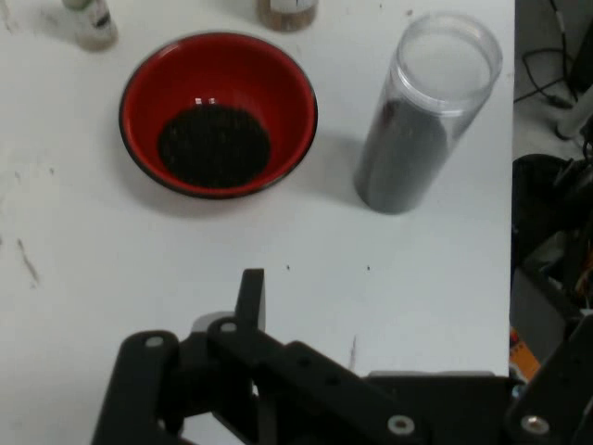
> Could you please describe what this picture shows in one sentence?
A black robotic gripper is held over a scuffed white table with a red bowl of dark contents, a tall clear container of grey material, and two partly visible small containers at the top edge.
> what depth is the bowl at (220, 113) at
about 0.503 metres
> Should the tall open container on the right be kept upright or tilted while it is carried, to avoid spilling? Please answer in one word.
Upright
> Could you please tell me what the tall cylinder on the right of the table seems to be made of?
It seems to be made of clear plastic or glass.
